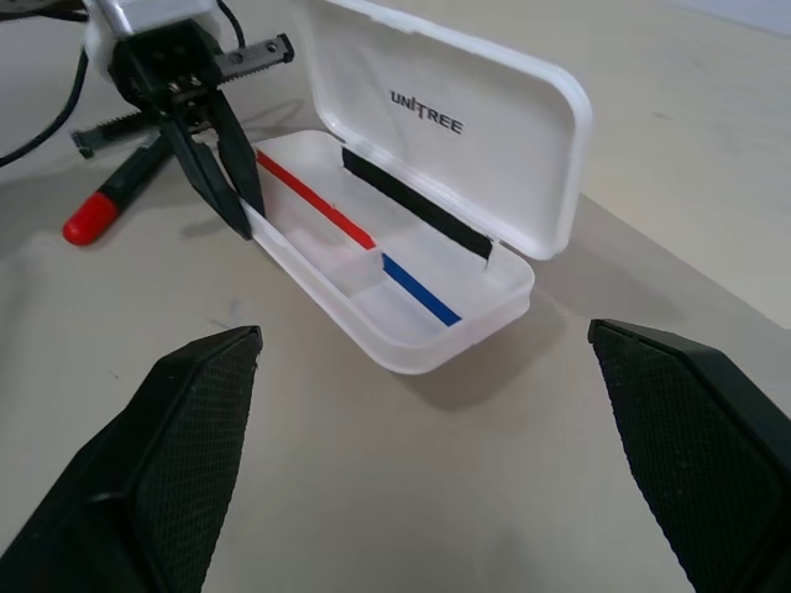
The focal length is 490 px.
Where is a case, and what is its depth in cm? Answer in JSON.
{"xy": [408, 210], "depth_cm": 28.6}
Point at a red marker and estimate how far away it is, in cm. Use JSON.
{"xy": [100, 210], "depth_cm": 28.0}
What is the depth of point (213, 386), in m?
0.076
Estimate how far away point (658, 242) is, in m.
0.291
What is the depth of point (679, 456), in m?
0.072
